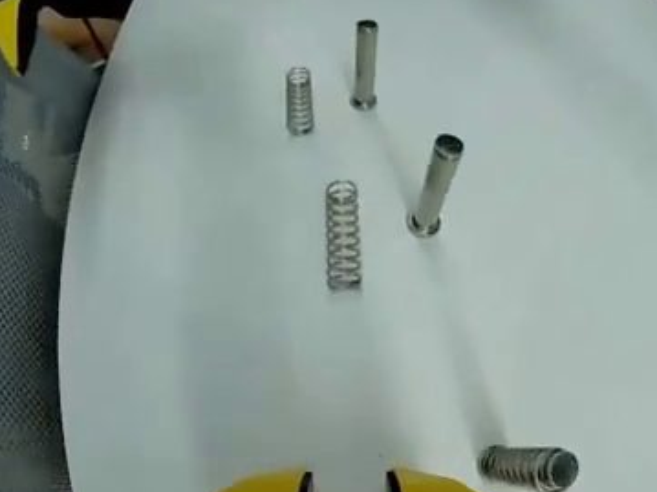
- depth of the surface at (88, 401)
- 150 mm
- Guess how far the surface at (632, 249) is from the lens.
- 183 mm
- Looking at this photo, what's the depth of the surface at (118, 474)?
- 134 mm
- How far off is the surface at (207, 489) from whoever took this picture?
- 132 mm
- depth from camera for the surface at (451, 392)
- 149 mm
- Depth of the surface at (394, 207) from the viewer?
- 195 mm
